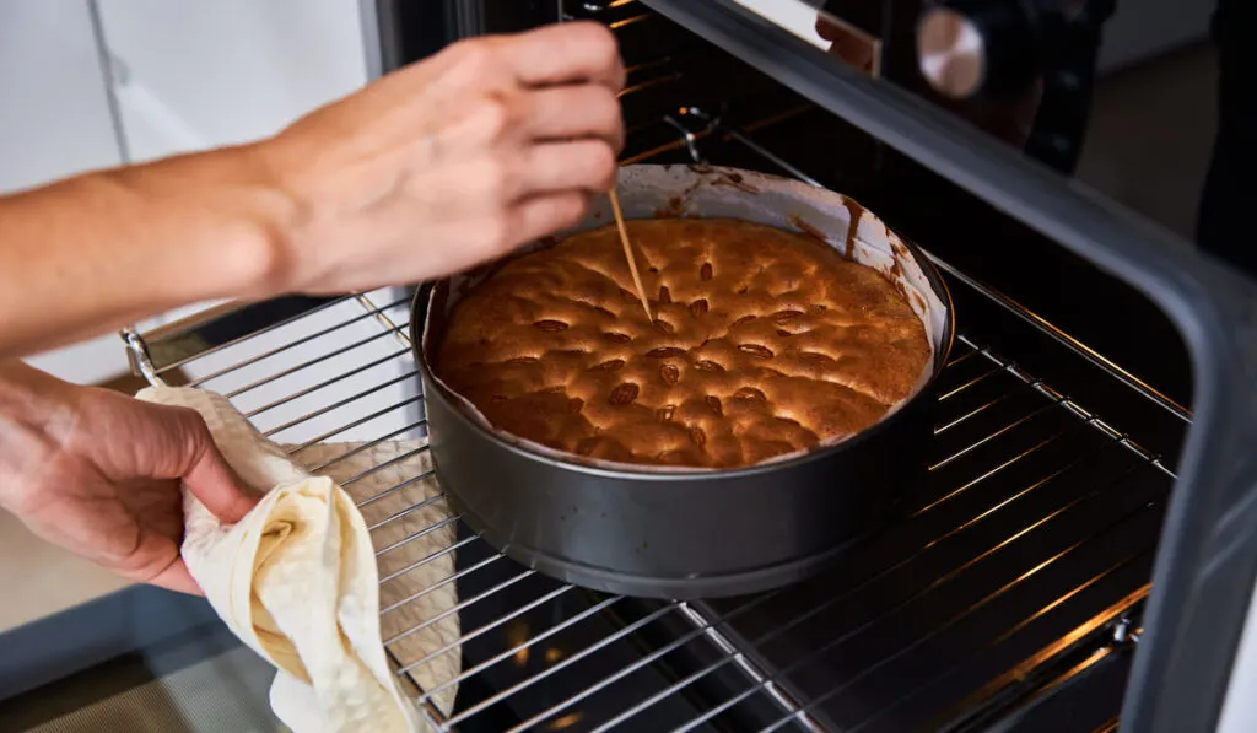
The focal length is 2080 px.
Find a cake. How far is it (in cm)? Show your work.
Position in the image: (697, 355)
Edges: (437, 351), (928, 344)
Size in the image = sqrt((928 - 437)^2 + (351 - 344)^2) = 491 px
Actual size: about 24.9 cm
Depth = focal length * actual size / size in the image = 2080 * 24.9 / 491 = 105.5 cm
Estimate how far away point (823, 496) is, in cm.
94.3
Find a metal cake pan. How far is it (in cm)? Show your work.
Position in the image: (690, 506)
Edges: (479, 532), (950, 313)
Size in the image = sqrt((950 - 479)^2 + (532 - 313)^2) = 519 px
Actual size: about 23.8 cm
Depth = focal length * actual size / size in the image = 2080 * 23.8 / 519 = 95.4 cm
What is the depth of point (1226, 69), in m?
0.743
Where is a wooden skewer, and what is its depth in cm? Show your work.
Position in the image: (630, 254)
Edges: (611, 189), (651, 321)
Size in the image = sqrt((651 - 611)^2 + (321 - 189)^2) = 138 px
Actual size: about 6.9 cm
Depth = focal length * actual size / size in the image = 2080 * 6.9 / 138 = 104.0 cm
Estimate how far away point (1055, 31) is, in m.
0.759
